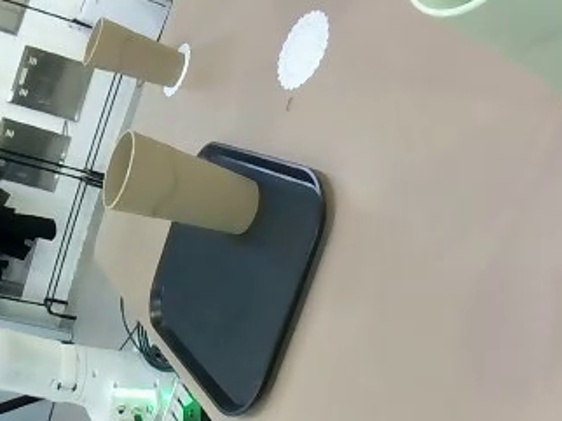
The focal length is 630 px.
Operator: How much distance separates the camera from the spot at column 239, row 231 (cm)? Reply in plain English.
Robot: Measured from the camera, the spot at column 239, row 231 is 70.6 cm away.
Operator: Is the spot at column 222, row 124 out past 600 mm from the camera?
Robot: yep
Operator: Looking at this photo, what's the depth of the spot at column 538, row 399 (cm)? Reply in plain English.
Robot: The spot at column 538, row 399 lies at roughly 35.0 cm from the camera.
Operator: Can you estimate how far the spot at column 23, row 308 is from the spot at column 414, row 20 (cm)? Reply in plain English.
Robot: Between the spot at column 414, row 20 and the spot at column 23, row 308, the distance is 432.7 cm.
